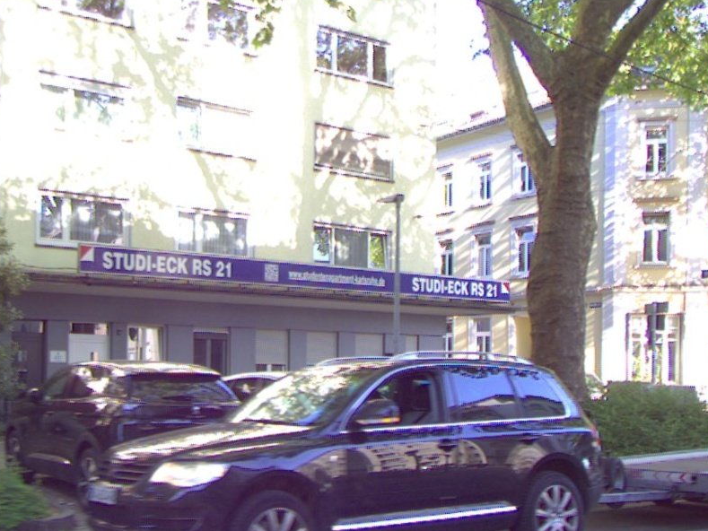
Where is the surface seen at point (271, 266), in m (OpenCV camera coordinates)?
(-2.18, 0.02, 22.93)

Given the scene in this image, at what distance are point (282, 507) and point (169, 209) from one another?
1771 cm

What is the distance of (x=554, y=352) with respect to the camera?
49.8 feet

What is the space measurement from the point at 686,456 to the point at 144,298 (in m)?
14.6

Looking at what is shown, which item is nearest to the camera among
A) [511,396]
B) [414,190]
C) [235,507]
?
[235,507]

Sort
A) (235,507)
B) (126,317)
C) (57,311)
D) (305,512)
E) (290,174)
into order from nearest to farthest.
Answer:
(235,507), (305,512), (57,311), (126,317), (290,174)

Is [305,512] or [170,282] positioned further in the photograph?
[170,282]

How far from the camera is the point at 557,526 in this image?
771cm

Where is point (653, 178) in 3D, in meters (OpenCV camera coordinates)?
(11.76, -3.21, 38.12)

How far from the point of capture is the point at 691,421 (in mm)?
14322

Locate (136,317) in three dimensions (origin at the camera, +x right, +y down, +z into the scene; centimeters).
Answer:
(-552, 126, 2195)

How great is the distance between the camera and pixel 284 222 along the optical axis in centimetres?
2525

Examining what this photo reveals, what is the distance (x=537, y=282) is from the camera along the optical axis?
15.3m

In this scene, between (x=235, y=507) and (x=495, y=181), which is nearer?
(x=235, y=507)

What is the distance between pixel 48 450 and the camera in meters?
9.87

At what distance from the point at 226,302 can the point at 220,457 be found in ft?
58.5

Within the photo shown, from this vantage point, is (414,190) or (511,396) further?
(414,190)

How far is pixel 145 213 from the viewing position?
22.5m

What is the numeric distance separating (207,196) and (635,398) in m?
13.0

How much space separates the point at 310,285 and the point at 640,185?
1937 cm

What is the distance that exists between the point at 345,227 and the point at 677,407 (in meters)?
14.0

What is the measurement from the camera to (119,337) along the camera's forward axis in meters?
21.5

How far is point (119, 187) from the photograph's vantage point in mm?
22049
